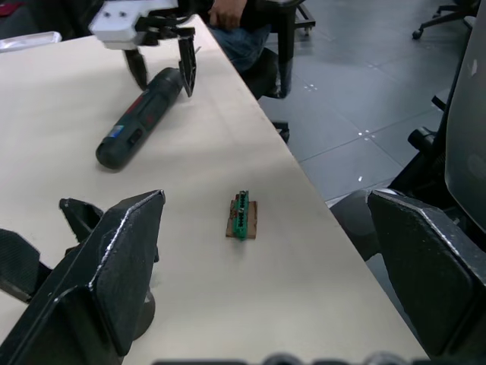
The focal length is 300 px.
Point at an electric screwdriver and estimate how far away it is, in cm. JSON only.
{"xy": [140, 118], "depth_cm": 34.6}
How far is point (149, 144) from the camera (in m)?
0.358
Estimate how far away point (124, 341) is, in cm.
6.7
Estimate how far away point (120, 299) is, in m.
0.066
